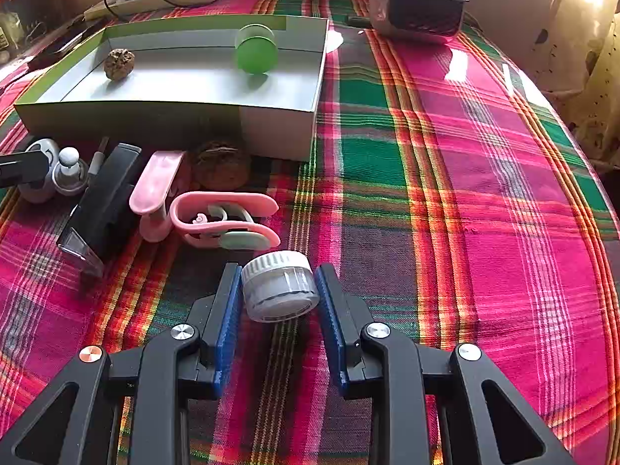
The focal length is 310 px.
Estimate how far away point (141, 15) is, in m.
0.39
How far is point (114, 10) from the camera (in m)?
0.40
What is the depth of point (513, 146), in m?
0.18
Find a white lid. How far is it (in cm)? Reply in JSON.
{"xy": [273, 261], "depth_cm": 10.7}
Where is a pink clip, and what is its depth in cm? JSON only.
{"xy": [165, 177], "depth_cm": 13.6}
